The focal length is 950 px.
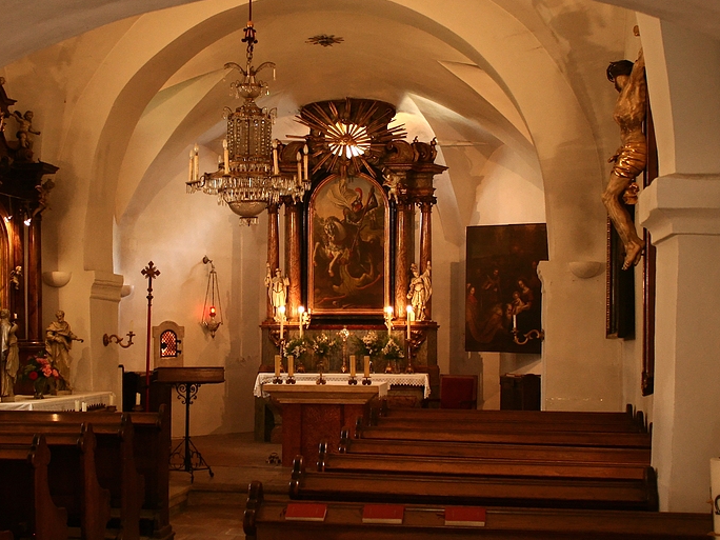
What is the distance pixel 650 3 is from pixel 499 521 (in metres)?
2.11

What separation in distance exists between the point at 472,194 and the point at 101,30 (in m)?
8.21

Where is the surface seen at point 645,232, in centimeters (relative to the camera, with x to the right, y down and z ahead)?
(186, -25, 632)

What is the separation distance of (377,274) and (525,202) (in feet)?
8.27

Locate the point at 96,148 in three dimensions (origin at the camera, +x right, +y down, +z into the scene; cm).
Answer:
(-254, -117, 911)

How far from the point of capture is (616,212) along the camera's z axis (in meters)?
5.73

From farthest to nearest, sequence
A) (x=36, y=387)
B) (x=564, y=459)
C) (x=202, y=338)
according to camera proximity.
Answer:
1. (x=202, y=338)
2. (x=36, y=387)
3. (x=564, y=459)

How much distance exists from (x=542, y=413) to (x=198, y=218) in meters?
9.33

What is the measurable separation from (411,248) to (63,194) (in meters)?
6.78

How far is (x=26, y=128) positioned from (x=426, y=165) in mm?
7245

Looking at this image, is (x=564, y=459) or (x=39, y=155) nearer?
(x=564, y=459)

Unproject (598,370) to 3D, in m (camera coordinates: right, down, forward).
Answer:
(2.09, 0.88, 8.45)

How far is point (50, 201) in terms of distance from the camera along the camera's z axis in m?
9.20

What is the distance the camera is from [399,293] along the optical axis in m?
14.7

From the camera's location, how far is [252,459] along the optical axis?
12045 millimetres

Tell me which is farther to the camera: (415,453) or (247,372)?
(247,372)

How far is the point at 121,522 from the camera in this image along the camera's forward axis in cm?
666

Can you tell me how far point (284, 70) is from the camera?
1219 centimetres

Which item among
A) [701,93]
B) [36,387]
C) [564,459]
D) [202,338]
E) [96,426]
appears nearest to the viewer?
[701,93]

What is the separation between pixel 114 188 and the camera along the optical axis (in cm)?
965

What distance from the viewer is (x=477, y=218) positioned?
621 inches

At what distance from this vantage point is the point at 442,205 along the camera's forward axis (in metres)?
16.1

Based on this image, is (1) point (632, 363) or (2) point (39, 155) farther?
(2) point (39, 155)
